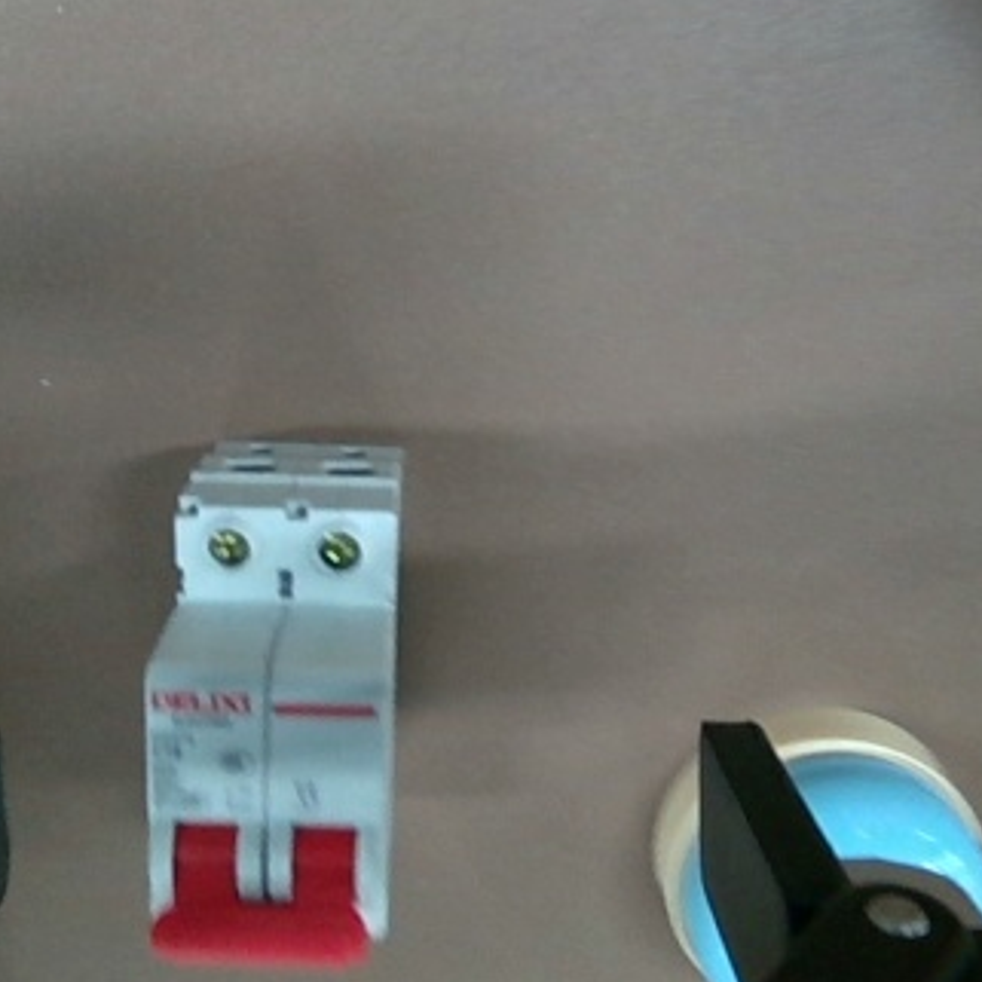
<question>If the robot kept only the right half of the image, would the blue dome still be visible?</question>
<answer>yes</answer>
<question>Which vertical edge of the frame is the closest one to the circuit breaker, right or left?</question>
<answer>left</answer>
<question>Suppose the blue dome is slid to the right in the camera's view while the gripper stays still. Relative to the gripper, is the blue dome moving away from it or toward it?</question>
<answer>away from it</answer>
